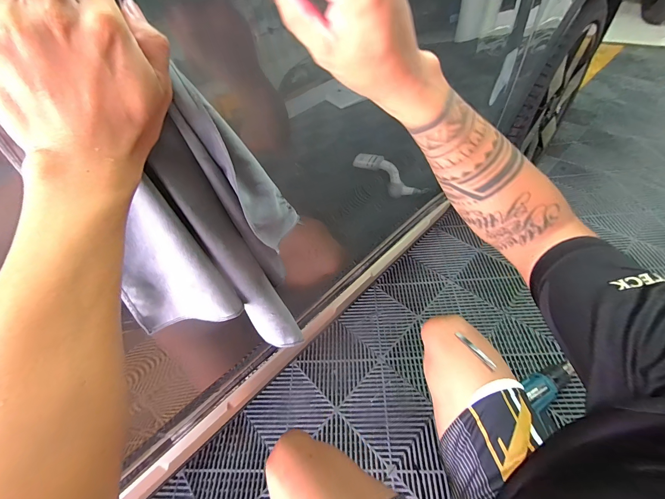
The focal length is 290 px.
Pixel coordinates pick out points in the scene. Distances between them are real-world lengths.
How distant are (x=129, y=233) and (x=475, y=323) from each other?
1.042 metres

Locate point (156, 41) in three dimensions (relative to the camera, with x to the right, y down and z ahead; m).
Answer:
(-0.113, -0.133, 0.187)

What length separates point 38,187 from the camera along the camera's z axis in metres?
0.164

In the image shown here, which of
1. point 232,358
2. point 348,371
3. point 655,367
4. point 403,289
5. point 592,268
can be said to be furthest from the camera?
point 403,289

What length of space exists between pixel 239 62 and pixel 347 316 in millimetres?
875

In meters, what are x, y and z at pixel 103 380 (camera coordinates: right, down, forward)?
(-0.127, 0.072, 0.161)

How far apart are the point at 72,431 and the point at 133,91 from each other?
7.45 inches

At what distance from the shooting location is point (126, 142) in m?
0.186

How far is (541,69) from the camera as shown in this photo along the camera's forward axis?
2.845ft

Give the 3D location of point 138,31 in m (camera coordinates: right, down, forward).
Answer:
(-0.119, -0.134, 0.180)

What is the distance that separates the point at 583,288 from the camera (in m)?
0.227

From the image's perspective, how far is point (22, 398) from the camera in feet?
0.443

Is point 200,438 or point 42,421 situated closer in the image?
point 42,421

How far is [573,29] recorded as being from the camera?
857 millimetres

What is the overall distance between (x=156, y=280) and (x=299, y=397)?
76.3 cm

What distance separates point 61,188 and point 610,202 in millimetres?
1840

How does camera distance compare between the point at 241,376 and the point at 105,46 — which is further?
the point at 241,376

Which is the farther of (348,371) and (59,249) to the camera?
(348,371)

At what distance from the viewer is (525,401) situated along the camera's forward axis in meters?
0.513

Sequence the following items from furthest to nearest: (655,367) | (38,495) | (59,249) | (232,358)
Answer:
(232,358) > (655,367) > (59,249) > (38,495)

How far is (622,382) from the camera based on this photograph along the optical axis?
193mm

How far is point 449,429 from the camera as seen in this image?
1.753ft
